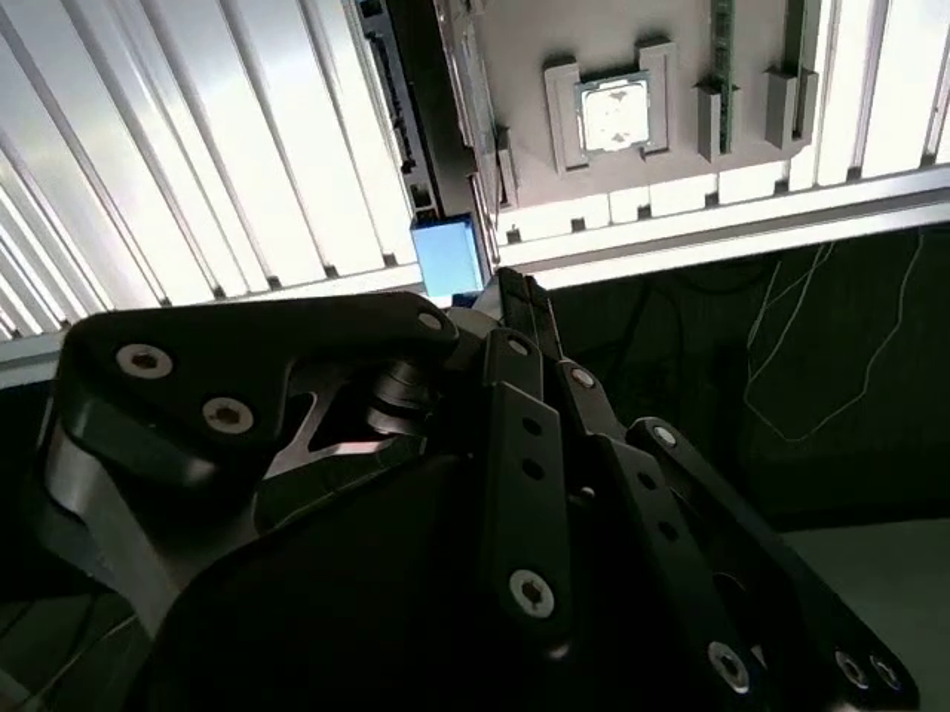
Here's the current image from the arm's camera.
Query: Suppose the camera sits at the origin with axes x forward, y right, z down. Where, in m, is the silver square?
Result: (0.300, 0.072, -0.123)
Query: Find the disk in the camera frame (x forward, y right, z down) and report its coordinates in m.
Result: (0.197, -0.009, -0.032)
